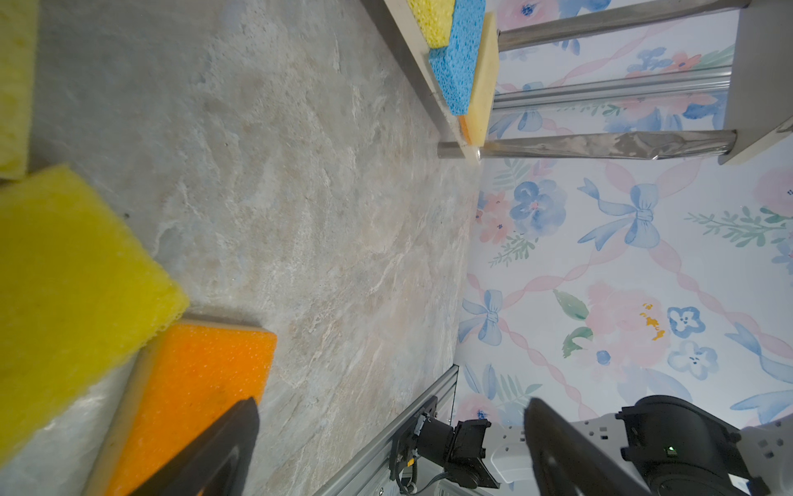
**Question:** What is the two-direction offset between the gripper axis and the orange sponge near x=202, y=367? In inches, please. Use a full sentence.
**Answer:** The in-plane displacement from the gripper axis to the orange sponge near x=202, y=367 amounts to 3.9 inches left and 1.2 inches down.

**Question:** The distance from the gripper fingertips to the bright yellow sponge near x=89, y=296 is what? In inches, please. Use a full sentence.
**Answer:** The distance separating the bright yellow sponge near x=89, y=296 from the fingertips is 4.8 inches.

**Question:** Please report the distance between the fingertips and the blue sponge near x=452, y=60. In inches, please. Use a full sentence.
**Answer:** The distance separating the blue sponge near x=452, y=60 from the fingertips is 10.1 inches.

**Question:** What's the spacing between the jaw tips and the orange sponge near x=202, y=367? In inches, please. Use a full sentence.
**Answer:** The gap from the gripper tips to the orange sponge near x=202, y=367 is around 4.5 inches.

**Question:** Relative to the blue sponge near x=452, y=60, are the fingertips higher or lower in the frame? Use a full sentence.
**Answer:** In the frame, the fingertips appear lower than the blue sponge near x=452, y=60.

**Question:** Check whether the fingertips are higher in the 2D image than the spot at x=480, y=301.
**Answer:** No.

